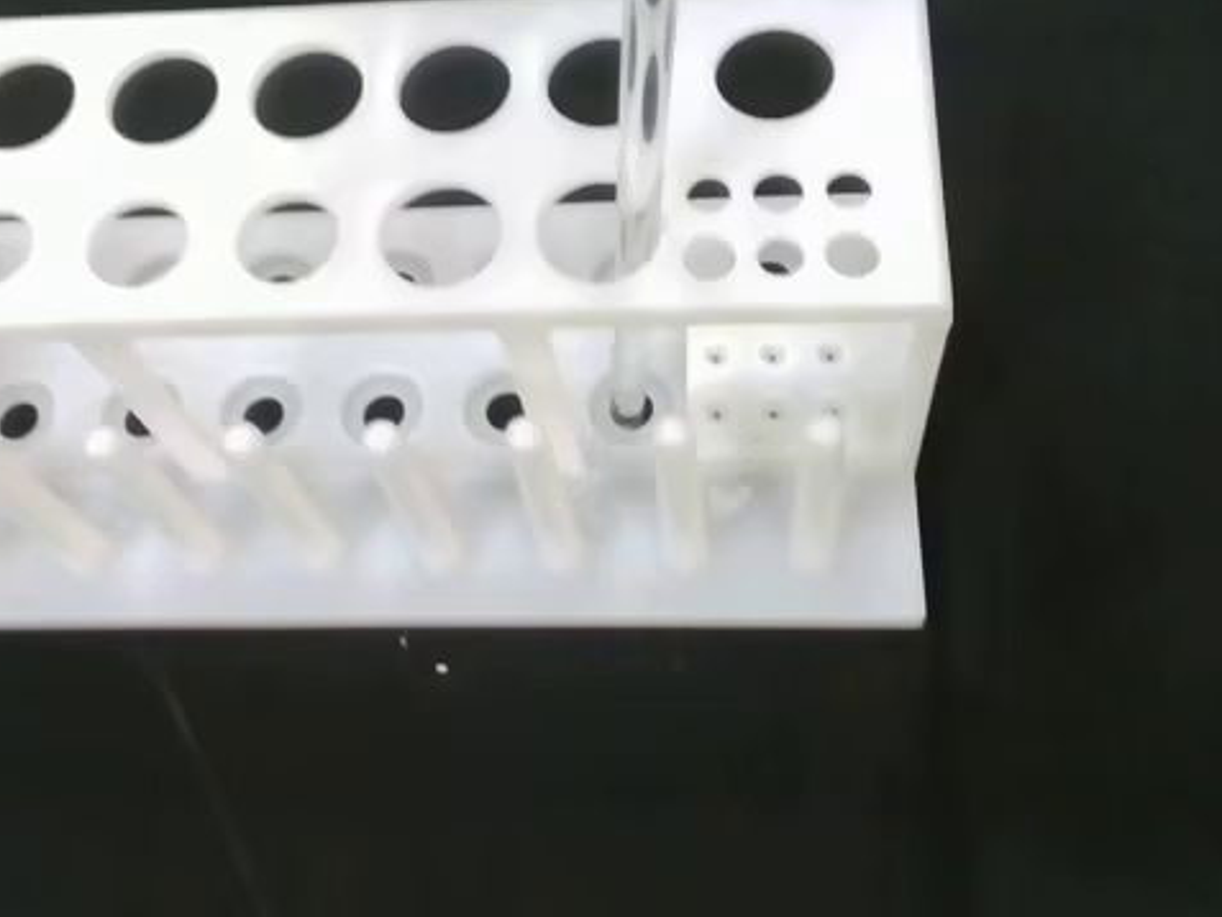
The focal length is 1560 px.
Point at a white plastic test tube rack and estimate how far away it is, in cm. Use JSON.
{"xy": [183, 316], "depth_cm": 27.9}
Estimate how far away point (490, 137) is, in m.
0.289
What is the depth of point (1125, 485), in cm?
33.7
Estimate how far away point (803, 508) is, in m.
0.303
